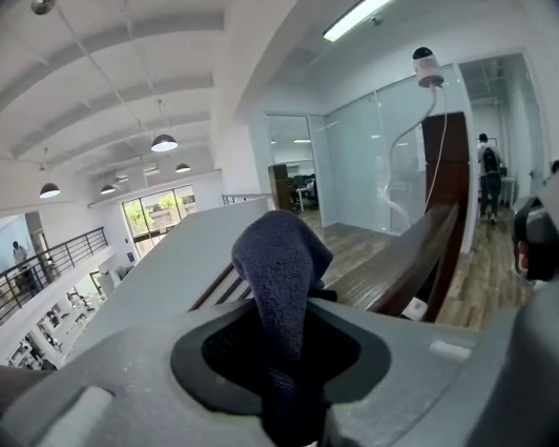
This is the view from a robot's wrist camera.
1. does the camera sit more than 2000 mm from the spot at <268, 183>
Yep
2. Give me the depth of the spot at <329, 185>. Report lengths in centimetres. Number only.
330.5
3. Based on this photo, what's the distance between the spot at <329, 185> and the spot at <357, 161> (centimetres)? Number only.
83.3
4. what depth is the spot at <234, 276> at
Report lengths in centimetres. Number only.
158.1
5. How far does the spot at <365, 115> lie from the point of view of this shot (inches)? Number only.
84.6
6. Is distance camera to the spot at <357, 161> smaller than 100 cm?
Nope
